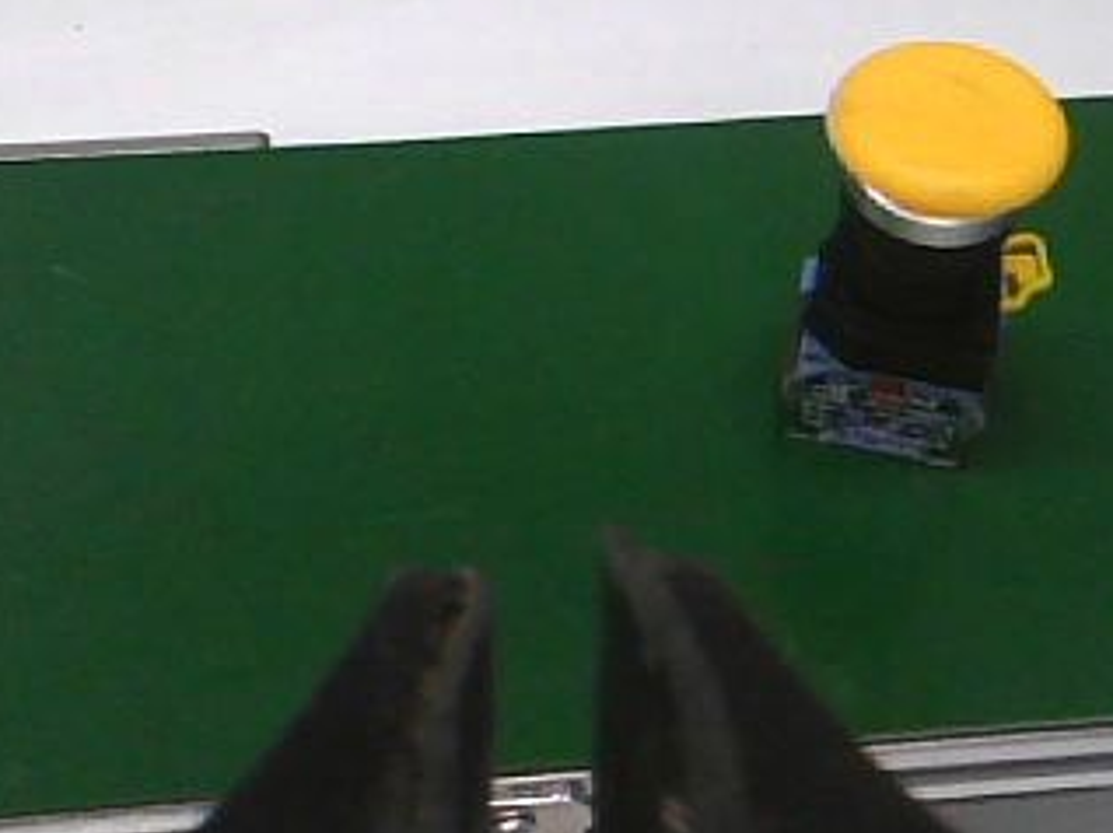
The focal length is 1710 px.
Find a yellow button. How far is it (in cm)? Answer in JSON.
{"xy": [943, 127], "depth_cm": 27.9}
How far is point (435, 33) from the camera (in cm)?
50.7
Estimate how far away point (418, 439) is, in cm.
32.4
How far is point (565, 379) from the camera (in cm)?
33.4
